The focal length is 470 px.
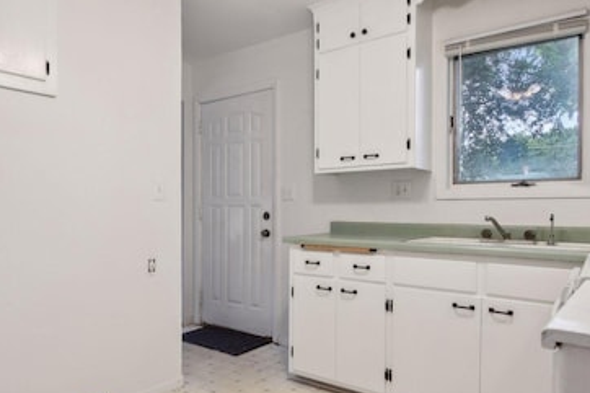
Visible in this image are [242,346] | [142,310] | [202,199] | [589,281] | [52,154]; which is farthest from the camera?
[202,199]

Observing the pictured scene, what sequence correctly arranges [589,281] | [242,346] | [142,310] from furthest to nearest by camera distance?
[242,346]
[142,310]
[589,281]

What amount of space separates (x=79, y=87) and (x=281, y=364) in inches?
85.9

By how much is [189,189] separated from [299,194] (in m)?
1.16

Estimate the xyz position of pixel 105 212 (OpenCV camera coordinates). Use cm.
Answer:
(-99, 9, 231)

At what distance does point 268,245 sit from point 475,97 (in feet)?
5.86

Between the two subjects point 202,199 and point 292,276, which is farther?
point 202,199

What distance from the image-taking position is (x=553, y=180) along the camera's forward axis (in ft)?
8.86

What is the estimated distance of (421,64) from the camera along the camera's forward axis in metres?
2.90

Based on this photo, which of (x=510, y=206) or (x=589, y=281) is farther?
(x=510, y=206)

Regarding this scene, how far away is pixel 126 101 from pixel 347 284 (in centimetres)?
158

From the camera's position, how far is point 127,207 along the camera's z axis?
95.9 inches

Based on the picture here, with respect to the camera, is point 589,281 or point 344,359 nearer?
point 589,281

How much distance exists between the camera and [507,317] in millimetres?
2248

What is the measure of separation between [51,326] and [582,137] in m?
2.80

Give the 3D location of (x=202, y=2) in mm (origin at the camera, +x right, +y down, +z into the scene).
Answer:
(-609, -1237, 3062)

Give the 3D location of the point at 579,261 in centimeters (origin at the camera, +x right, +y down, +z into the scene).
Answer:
(112, 27, 207)

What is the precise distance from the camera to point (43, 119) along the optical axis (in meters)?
2.05

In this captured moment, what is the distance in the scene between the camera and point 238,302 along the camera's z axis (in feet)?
12.9

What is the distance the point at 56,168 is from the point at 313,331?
1.69 metres

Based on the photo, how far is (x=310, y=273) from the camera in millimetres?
2818

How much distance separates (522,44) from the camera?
2831 millimetres

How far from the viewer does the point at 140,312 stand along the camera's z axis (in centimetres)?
249
